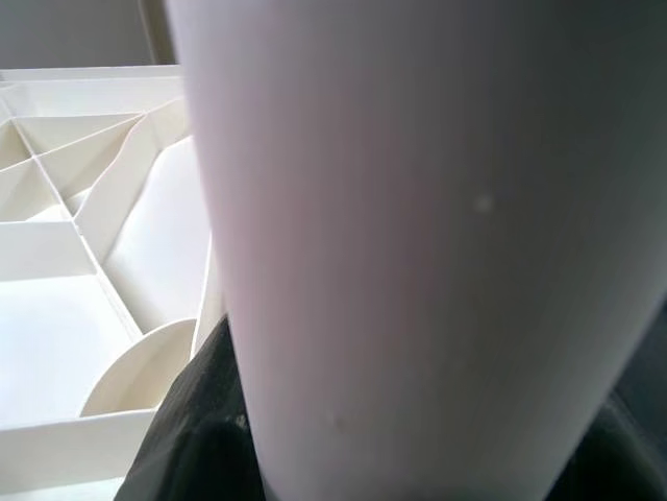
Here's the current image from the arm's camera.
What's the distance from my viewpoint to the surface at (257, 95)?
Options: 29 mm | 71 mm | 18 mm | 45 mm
45 mm
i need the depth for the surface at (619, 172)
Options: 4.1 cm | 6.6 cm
4.1 cm
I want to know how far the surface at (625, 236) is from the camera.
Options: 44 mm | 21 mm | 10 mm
44 mm
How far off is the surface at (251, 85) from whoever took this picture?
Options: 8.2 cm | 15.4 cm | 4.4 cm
4.4 cm
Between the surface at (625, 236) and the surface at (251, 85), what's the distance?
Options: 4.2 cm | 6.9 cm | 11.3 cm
4.2 cm
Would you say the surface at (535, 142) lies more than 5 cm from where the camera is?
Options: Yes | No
No
